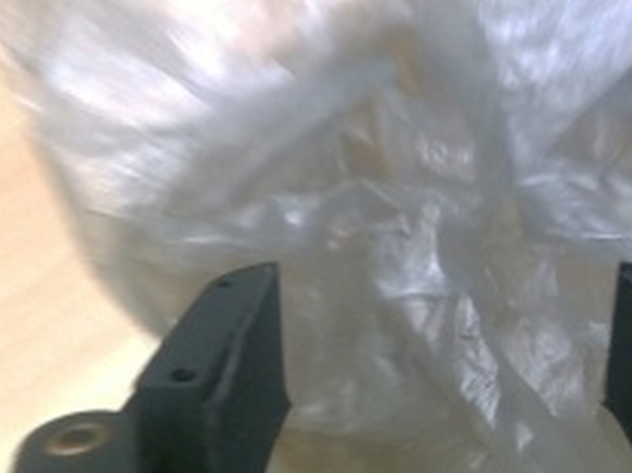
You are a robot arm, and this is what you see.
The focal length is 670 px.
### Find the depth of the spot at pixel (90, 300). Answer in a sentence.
In this image, the depth of the spot at pixel (90, 300) is roughly 27.7 cm.

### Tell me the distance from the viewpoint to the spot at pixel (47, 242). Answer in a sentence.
Looking through the camera, the spot at pixel (47, 242) is about 28.8 cm away.

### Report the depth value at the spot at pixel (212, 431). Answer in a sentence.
From the look of it, the spot at pixel (212, 431) is 7.0 cm from the camera.

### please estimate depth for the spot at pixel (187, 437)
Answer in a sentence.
The camera is separated from the spot at pixel (187, 437) by 6.9 cm.

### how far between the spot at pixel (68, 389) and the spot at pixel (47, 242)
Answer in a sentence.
The vector from the spot at pixel (68, 389) to the spot at pixel (47, 242) has a length of 6.3 cm.

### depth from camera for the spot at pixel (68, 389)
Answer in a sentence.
Relative to the camera, the spot at pixel (68, 389) sits at a depth of 26.4 cm.

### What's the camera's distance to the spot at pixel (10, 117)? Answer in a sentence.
The camera sees the spot at pixel (10, 117) at a depth of 31.1 cm.

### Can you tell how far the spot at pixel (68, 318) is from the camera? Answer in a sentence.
The distance from the camera to the spot at pixel (68, 318) is 27.5 cm.

